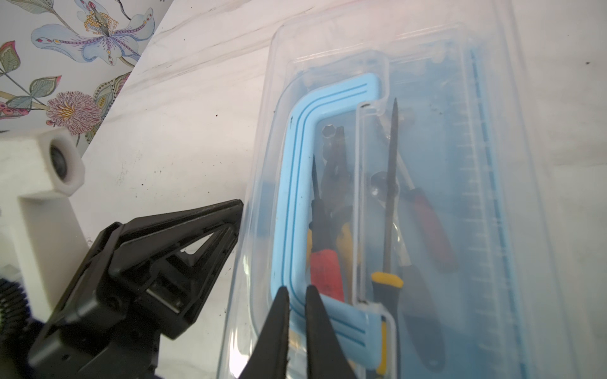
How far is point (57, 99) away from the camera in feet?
1.452

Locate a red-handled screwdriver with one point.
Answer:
(328,272)

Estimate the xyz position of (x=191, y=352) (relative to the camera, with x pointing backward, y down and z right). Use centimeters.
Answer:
(-24.2, 18.5, -11.8)

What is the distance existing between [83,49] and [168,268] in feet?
1.903

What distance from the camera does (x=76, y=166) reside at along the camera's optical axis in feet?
0.419

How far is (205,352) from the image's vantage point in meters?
0.236

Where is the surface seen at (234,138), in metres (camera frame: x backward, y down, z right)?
(-0.314, -0.056, -0.090)

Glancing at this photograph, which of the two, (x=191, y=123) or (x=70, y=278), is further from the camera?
(x=191, y=123)

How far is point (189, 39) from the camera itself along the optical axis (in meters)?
0.438

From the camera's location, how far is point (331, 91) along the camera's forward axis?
0.128 m

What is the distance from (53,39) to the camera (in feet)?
1.365

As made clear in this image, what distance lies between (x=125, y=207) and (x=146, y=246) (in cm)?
29.9

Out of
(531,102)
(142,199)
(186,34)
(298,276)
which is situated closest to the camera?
(298,276)

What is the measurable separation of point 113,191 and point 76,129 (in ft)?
0.769

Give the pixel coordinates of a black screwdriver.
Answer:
(389,196)

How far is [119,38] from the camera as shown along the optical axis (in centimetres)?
49.6

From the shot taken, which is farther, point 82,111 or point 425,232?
point 82,111

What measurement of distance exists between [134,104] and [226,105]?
0.250 meters

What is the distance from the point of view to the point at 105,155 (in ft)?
1.387
